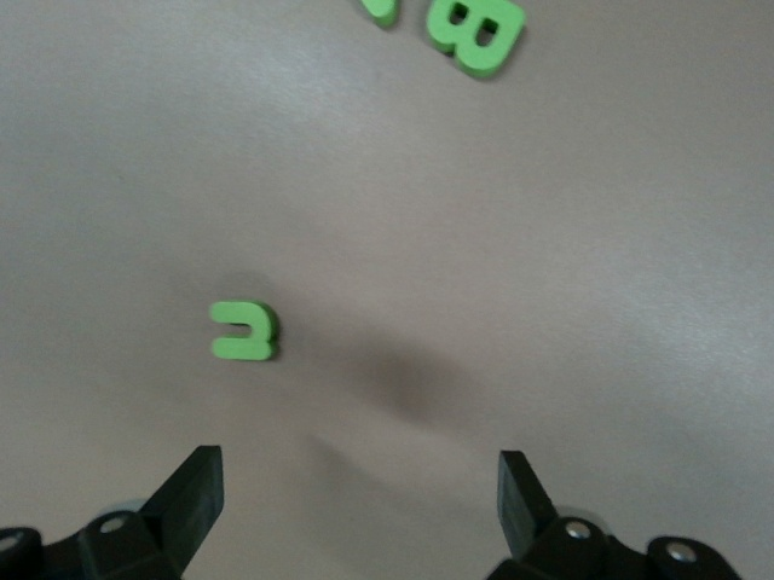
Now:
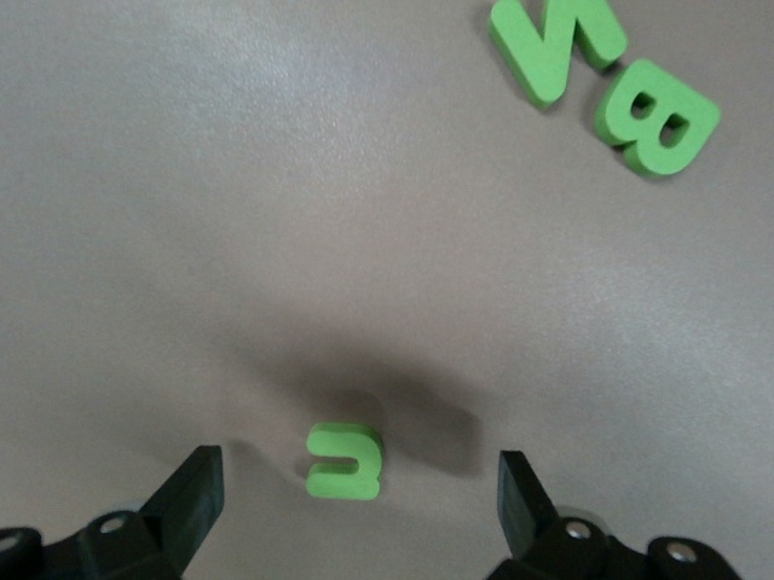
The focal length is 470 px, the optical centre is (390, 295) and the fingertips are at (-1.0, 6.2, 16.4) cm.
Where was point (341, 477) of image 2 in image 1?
[238, 341]
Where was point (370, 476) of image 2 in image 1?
[261, 340]
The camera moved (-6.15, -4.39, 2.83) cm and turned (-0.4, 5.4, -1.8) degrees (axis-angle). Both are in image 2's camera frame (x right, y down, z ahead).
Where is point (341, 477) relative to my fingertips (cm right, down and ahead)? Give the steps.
In image 1: (238, 341)
Lens distortion: small
Corrected for the turn = (238, 341) rotated by (0.4, -5.4, 1.8) degrees = (186, 334)
Disparity in x = 186 − 341 = -155 px
Pixels from centre = 186 − 390 = -204 px
Depth = (focal length × move right − pixels from centre × move ahead) / disparity = (470 × (-6.15) − (-204) × 2.83) / (-155) = (-2890.5 − (-577.32)) / (-155) = -2313.18 / (-155) = 14.9 cm
Right of the camera = (x − centre x) × depth / focal length = (341 − 390) × 14.9 / 470 = -1.6 cm
Down from the camera = (y − centre y) × depth / focal length = (477 − 295) × 14.9 / 470 = 5.8 cm
Offset = (right, down, depth) − fingertips = (-1.6, 5.8, 14.9) − (-1.0, 6.2, 16.4) = (-0.6, -0.4, -1.5) cm
Between the fingers? yes
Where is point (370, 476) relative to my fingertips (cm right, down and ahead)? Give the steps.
In image 1: (261, 340)
Lens distortion: small
Corrected for the turn = (261, 340) rotated by (0.4, -5.4, 1.8) degrees = (211, 333)
Disparity in x = 211 − 370 = -159 px
Pixels from centre = 211 − 390 = -179 px
Depth = (focal length × move right − pixels from centre × move ahead) / disparity = (470 × (-6.15) − (-179) × 2.83) / (-159) = (-2890.5 − (-506.57)) / (-159) = -2383.93 / (-159) = 15.0 cm
Right of the camera = (x − centre x) × depth / focal length = (370 − 390) × 15.0 / 470 = -0.6 cm
Down from the camera = (y − centre y) × depth / focal length = (476 − 295) × 15.0 / 470 = 5.8 cm
Offset = (right, down, depth) − fingertips = (-0.6, 5.8, 15.0) − (-1.0, 6.2, 16.4) = (0.4, -0.4, -1.4) cm
Between the fingers? yes
